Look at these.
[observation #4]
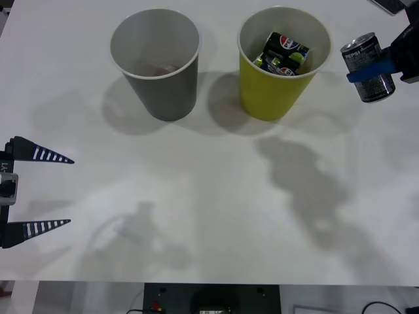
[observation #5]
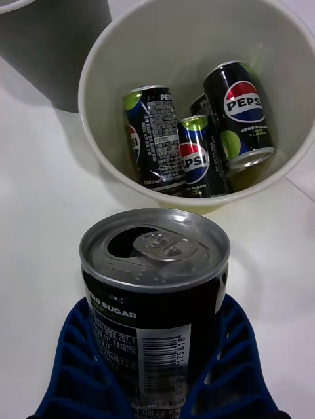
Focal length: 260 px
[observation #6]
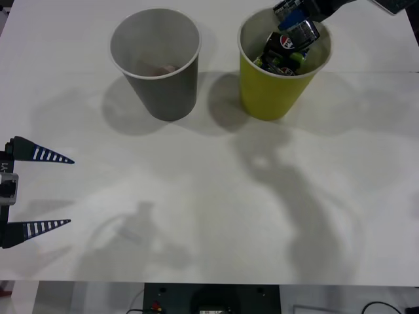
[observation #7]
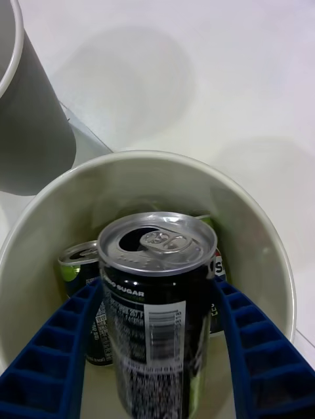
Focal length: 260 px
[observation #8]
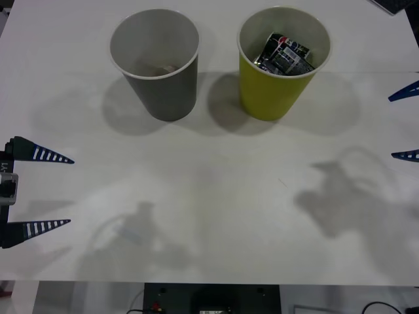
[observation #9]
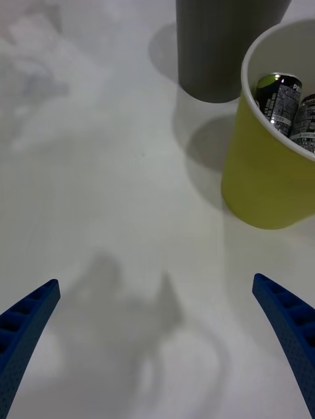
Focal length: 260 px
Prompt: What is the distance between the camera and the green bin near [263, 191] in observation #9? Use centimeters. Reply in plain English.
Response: The distance from the camera to the green bin near [263, 191] in observation #9 is 31.9 cm.

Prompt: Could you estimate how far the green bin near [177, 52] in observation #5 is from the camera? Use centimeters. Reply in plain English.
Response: From the lens, the green bin near [177, 52] in observation #5 is about 29.3 cm away.

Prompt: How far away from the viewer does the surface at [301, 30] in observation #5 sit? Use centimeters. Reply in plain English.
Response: In camera coordinates, the surface at [301, 30] in observation #5 has a depth of 21.6 cm.

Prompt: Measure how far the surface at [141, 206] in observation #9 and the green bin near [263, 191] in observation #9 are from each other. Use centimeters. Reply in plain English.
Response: Between the surface at [141, 206] in observation #9 and the green bin near [263, 191] in observation #9, the distance is 20.3 cm.

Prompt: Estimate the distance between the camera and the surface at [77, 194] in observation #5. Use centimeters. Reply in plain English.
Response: Seen from the camera, the surface at [77, 194] in observation #5 lies at a depth of 45.1 cm.

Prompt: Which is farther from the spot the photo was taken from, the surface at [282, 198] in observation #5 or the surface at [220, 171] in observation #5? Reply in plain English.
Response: Of the surface at [282, 198] in observation #5 and the surface at [220, 171] in observation #5, the one with the larger depth is the surface at [282, 198] in observation #5.

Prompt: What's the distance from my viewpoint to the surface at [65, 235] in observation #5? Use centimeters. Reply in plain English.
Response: The z-distance from the camera to the surface at [65, 235] in observation #5 is 44.0 cm.

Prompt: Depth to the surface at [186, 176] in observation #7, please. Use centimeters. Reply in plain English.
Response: The depth at the surface at [186, 176] in observation #7 is 21.0 cm.

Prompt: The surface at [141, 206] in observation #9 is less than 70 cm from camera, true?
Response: yes

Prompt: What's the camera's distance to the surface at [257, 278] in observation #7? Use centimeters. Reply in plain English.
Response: The surface at [257, 278] in observation #7 is at a depth of 21.4 cm.

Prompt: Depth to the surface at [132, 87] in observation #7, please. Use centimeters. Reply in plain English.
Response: The surface at [132, 87] in observation #7 is at a depth of 44.8 cm.

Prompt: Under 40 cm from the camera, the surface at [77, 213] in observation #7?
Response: yes

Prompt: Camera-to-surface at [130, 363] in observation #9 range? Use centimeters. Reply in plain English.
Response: The depth of the surface at [130, 363] in observation #9 is 35.7 cm.

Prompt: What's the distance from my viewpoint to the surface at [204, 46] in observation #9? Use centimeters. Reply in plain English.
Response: The surface at [204, 46] in observation #9 lies at roughly 42.3 cm from the camera.

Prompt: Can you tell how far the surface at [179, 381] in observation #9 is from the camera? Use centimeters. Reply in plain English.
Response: From the lens, the surface at [179, 381] in observation #9 is about 34.9 cm away.

